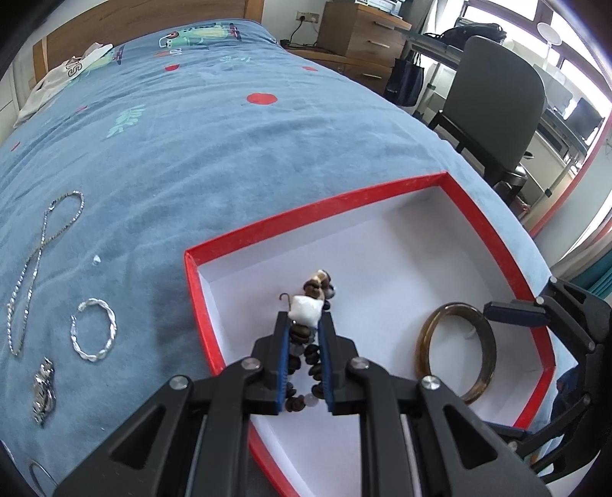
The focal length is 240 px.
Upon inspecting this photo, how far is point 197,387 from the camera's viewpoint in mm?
67

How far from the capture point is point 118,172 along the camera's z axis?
0.520ft

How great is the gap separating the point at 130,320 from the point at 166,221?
71mm

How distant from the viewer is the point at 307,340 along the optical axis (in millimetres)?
110

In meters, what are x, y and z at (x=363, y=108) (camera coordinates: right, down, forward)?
(0.093, -0.229, 0.299)

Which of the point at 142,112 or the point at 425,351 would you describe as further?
the point at 142,112

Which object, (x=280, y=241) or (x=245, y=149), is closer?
(x=280, y=241)

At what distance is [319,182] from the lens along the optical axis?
7.24 inches

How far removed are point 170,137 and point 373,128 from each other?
0.785 ft

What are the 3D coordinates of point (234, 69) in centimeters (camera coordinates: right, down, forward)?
(-14.8, -40.8, 37.0)

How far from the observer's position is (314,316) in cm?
10.7

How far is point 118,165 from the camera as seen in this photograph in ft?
0.536

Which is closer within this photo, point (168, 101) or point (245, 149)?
point (245, 149)

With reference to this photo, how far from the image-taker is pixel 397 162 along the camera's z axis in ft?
0.724

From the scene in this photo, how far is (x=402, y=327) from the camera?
0.431 ft

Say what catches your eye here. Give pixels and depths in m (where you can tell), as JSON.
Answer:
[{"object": "beaded bracelet", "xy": [306, 344]}, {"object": "red box", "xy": [383, 191], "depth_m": 0.151}]

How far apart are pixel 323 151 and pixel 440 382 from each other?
8.15 inches

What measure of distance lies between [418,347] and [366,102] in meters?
0.376
